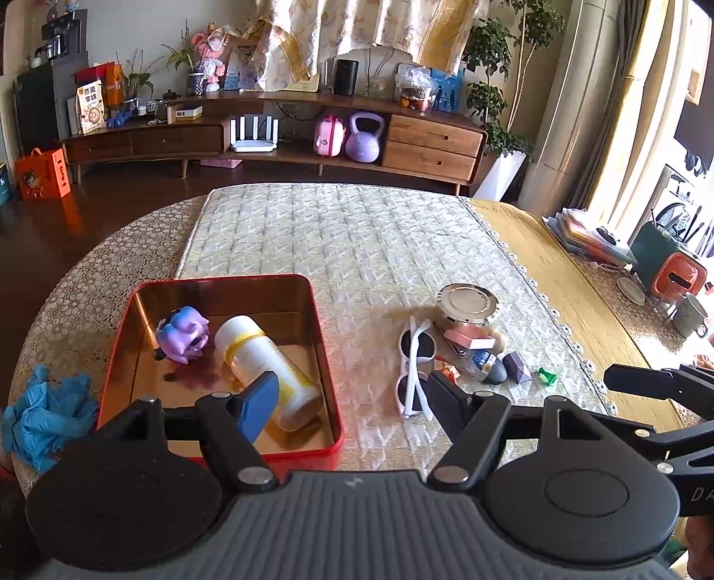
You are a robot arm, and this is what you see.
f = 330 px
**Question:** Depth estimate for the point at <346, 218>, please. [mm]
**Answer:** roughly 551 mm

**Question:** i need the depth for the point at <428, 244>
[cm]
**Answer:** roughly 52.6 cm

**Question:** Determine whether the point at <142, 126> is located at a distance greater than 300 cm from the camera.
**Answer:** no

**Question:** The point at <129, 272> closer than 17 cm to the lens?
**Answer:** no

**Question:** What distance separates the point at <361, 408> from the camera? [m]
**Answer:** roughly 0.298 m

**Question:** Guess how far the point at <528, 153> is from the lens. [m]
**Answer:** roughly 1.614 m

